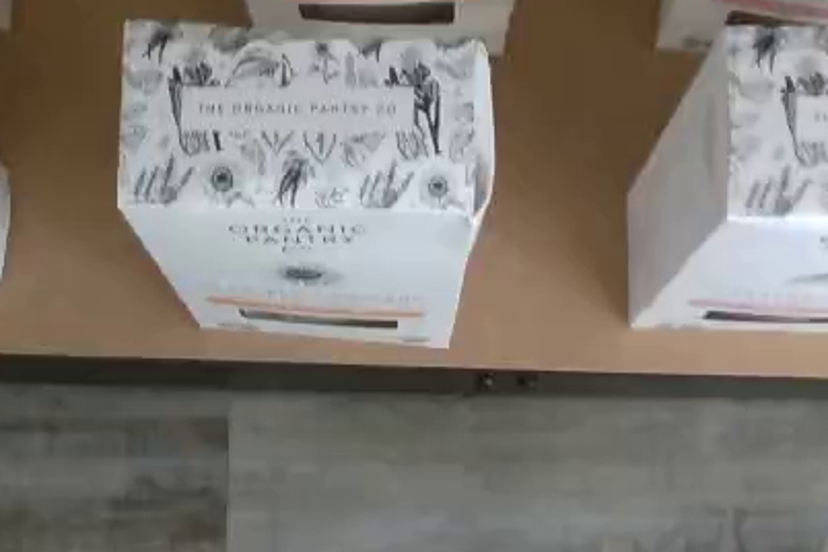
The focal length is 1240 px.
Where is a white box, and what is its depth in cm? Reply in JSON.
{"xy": [307, 178], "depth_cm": 40.7}
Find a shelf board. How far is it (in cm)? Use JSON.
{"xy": [62, 305], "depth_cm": 59.5}
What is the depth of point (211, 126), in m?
0.41
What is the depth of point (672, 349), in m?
0.58
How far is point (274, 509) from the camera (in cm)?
65.3
